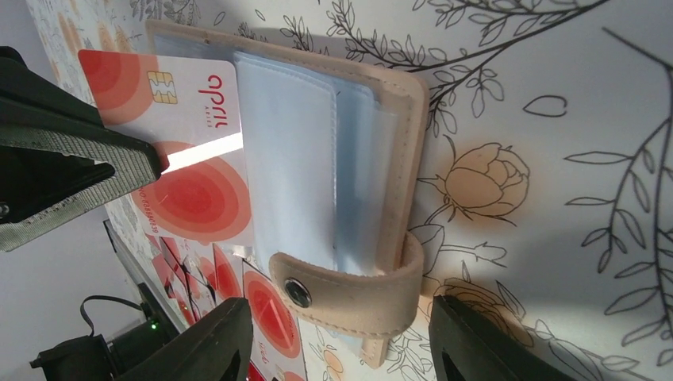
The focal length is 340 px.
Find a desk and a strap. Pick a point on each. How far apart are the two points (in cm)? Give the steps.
Desk: at (555, 159), depth: about 6.2 cm
Strap: at (350, 298), depth: about 8.4 cm
Offset across the image: about 4.9 cm
Depth offset = 8.4 - 6.2 = 2.2 cm
Straight-line distance = sqrt(offset across the image^2 + depth offset^2) = sqrt(4.9^2 + 2.2^2) = 5.4 cm
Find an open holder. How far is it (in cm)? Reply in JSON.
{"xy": [290, 143], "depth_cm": 10.6}
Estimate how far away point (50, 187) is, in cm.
14.4
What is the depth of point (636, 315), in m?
0.061
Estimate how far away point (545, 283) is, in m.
0.072
